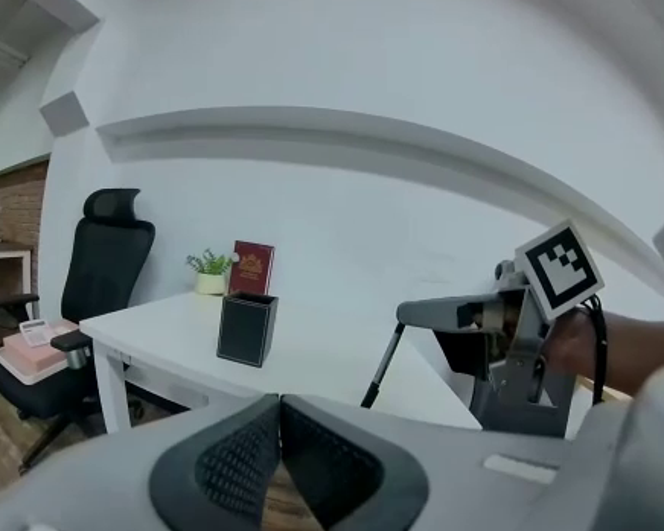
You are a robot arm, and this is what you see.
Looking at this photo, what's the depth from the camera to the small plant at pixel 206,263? 0.815 metres
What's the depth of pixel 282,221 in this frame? 0.903 metres
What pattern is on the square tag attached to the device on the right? It has a blocky black and white pattern, like a printed marker code.
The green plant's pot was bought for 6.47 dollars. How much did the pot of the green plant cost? 6.47 dollars
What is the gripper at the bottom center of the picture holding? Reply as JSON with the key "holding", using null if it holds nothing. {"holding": null}
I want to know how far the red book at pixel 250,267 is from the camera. 0.830 metres
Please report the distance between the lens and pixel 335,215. 0.913 metres
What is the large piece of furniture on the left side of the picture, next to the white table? A black office chair
